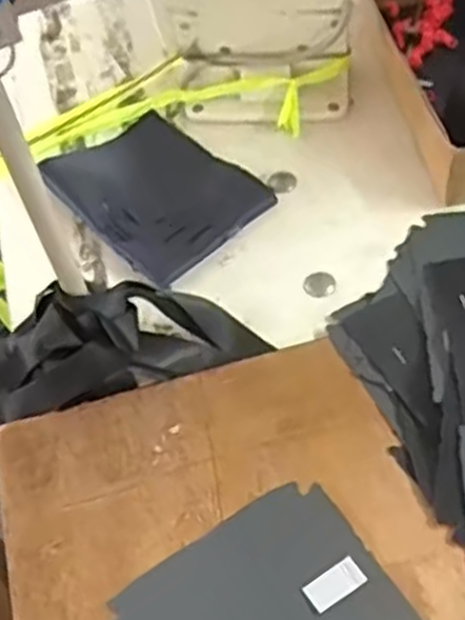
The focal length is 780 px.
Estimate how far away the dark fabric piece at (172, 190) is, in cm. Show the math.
Edge pixels: (40, 161), (172, 286)
Physical size ≈ 15.1 cm
Apparent size = √((172 - 40)² + (286 - 161)²) = 182 px
Distance = focal length × physical size / apparent size = 780 × 15.1 / 182 = 64.7 cm
